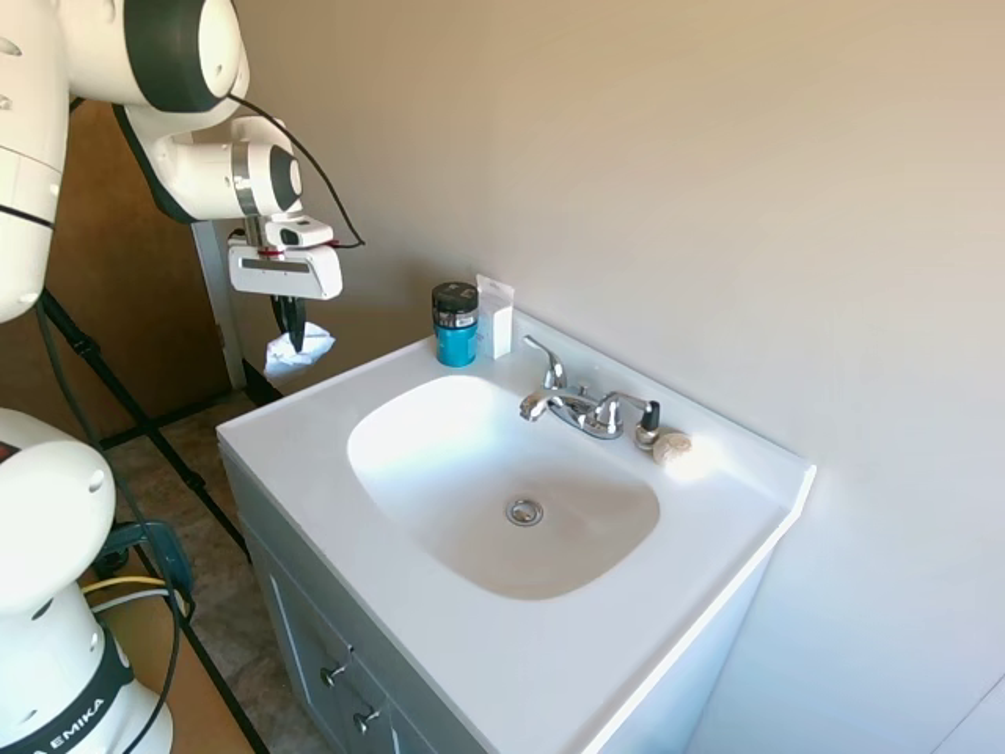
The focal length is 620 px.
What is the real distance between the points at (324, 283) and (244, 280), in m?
0.165
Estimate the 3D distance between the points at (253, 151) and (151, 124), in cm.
16.5
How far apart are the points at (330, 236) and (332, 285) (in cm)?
7.2
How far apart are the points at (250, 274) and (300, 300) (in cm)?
8.9
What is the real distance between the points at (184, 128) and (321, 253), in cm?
28.7
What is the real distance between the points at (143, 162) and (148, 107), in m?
0.127
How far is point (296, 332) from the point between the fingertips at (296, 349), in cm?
3.7
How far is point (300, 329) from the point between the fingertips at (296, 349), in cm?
3.9
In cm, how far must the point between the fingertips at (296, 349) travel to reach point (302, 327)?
4.1
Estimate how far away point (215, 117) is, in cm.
61.0
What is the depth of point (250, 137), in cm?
80.7
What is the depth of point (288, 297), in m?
0.953
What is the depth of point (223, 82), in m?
0.575
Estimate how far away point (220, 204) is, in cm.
78.7
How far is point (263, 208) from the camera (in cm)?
80.1
